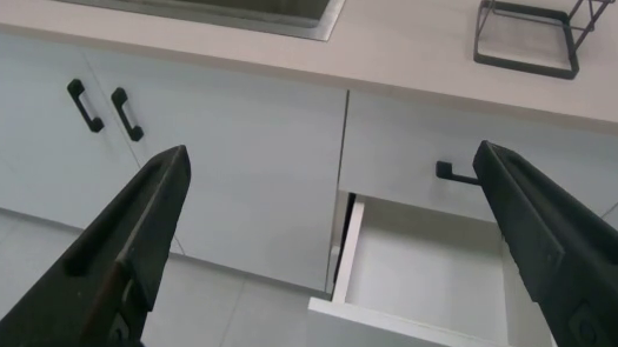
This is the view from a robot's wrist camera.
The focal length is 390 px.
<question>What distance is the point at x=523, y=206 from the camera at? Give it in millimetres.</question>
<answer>103 millimeters</answer>
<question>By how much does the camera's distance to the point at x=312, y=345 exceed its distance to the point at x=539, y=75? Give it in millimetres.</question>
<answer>182 millimeters</answer>
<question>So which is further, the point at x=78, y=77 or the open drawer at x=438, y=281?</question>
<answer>the open drawer at x=438, y=281</answer>
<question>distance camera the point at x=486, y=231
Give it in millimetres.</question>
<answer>778 millimeters</answer>
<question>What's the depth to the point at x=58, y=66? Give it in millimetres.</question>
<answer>529 millimeters</answer>
